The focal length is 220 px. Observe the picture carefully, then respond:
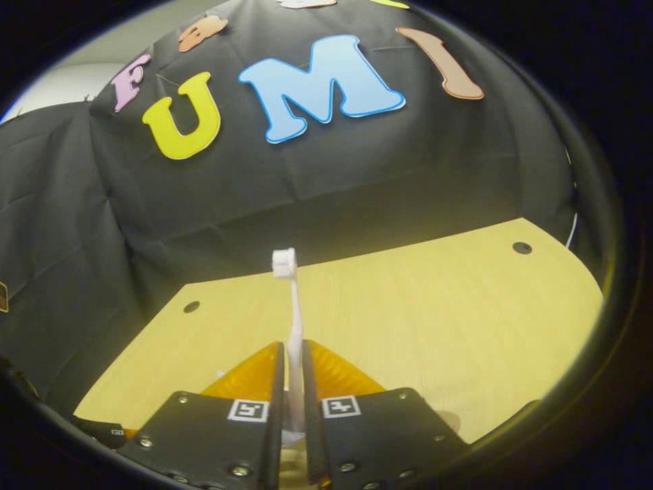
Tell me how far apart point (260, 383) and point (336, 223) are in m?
0.521

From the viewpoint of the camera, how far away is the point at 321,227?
59.6cm

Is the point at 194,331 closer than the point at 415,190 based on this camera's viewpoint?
Yes

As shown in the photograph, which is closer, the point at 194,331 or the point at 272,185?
the point at 194,331

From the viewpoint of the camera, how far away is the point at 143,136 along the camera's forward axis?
0.473 metres

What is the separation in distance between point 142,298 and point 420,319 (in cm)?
104.2

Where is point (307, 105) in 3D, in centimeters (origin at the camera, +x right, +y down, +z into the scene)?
(-2.6, -38.0, 42.8)

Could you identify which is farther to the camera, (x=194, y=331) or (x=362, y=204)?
(x=362, y=204)

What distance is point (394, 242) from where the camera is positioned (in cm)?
57.5

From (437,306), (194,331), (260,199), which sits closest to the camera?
(437,306)

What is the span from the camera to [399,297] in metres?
0.383

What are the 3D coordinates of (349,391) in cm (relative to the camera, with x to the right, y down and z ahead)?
(1.5, 7.5, 7.9)

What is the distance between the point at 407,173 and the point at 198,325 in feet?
2.085

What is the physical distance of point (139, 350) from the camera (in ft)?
1.081

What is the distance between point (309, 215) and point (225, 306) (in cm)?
34.7

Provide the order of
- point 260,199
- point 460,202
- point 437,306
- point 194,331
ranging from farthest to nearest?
point 260,199 > point 460,202 > point 194,331 > point 437,306

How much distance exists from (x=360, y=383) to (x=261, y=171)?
0.579 metres

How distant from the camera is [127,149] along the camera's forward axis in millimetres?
492

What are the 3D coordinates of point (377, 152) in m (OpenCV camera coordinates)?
(0.128, -0.243, 0.462)

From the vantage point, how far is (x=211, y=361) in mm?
302

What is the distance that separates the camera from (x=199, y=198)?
0.603 meters

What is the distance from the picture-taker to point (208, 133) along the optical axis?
0.495m

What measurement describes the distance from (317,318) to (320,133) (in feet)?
1.520
